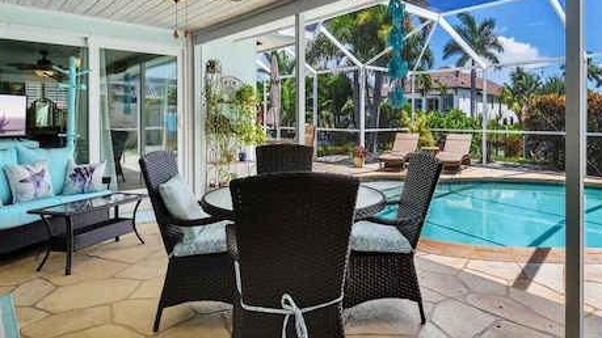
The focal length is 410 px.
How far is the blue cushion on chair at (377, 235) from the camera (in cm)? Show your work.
Opposite edges: (350, 245), (412, 247)
True span ≈ 38.2 cm
Span in pixels = √((412 − 350)² + (247 − 245)²) = 62 px
Depth = focal length × true span ÷ span in pixels = 410 × 38.2 ÷ 62 = 252.6 cm
